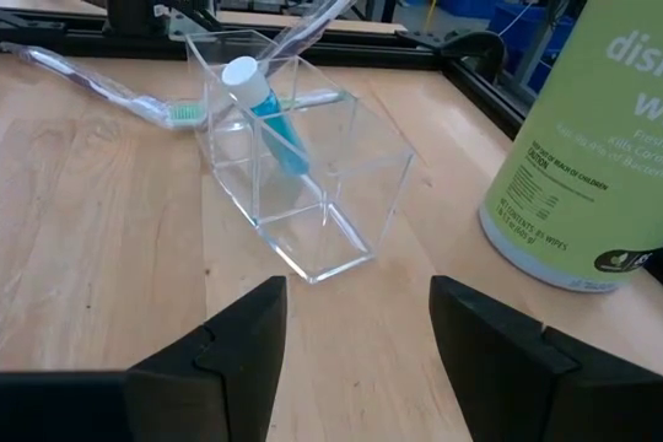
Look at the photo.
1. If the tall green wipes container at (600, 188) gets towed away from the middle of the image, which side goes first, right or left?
Right
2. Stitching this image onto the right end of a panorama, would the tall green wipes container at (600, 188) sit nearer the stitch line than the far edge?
No
